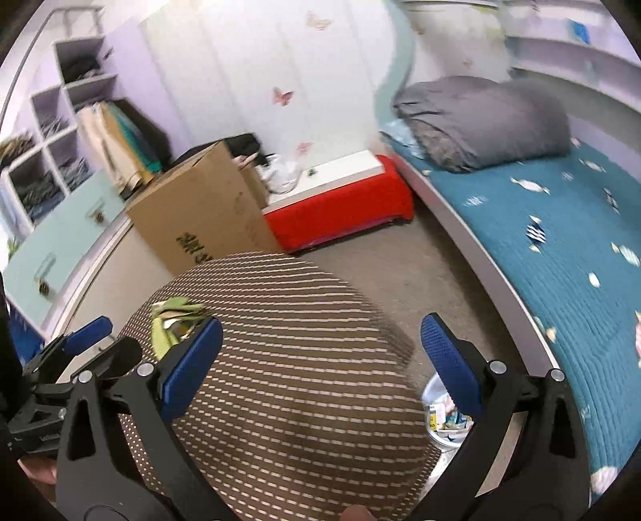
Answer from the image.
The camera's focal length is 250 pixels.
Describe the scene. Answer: A bedroom seen from above a round surface draped in brown striped cloth, with a green item lying on it. A bed with teal bedding and a grey pillow is on the right, and a cardboard box and a red and white box-like piece sit near the wall. Open shelves with clothes are on the left, and black gripper jaws with blue pads reach in from the bottom.
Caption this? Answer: Robot grippers in a cluttered bedroom
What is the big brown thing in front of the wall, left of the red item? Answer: A cardboard box
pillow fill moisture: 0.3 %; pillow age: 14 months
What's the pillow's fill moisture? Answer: 0.3 %
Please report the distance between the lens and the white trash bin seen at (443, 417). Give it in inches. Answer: 22.7 inches
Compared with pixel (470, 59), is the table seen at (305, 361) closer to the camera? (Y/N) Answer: Y
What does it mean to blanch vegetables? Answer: Boil briefly, then chill in ice water
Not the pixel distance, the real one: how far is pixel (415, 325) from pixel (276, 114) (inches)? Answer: 51.9 inches
